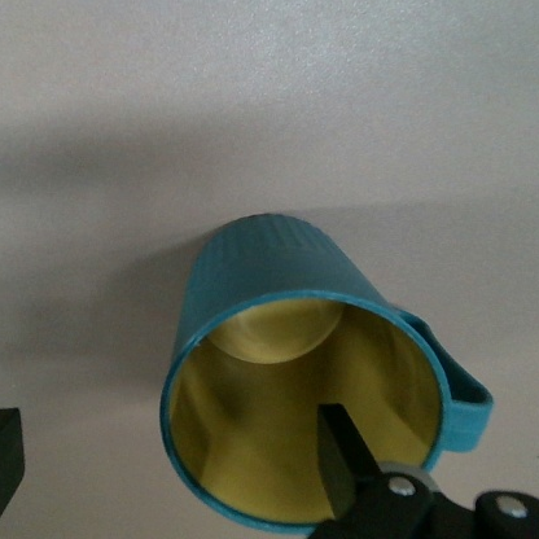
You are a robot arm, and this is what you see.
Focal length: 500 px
Looking across the image horizontally, which side of the teal cup at [286, 332] are the gripper fingers on?
(1) left
(2) right
1
So to get the teal cup at [286, 332] to the handle at [470, 406], are we moving it closer to the camera or farther from the camera?
(1) farther
(2) closer
2
Looking at this image, is the gripper to the left of the handle at [470, 406]?
(1) No
(2) Yes
2
